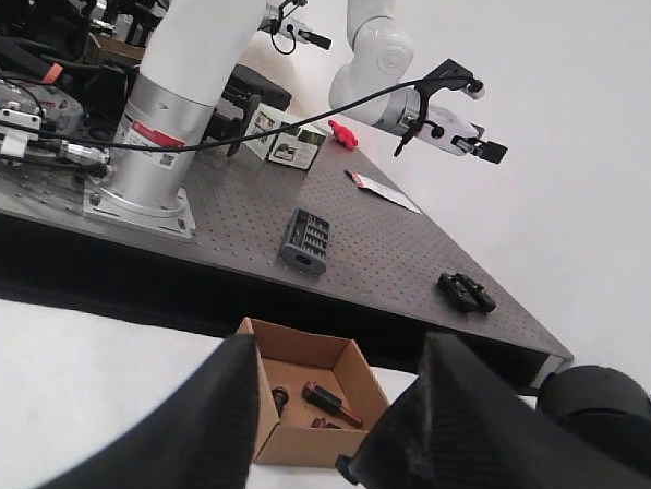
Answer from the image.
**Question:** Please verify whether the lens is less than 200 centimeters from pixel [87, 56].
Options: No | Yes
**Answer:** Yes

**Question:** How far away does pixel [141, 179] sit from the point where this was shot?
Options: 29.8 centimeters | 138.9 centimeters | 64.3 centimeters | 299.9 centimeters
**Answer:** 64.3 centimeters

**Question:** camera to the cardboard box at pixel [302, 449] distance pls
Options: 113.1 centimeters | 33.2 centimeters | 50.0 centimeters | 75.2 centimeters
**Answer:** 50.0 centimeters

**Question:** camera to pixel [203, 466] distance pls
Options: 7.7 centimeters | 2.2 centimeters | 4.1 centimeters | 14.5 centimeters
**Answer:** 7.7 centimeters

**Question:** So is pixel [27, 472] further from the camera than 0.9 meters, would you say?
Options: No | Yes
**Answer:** No

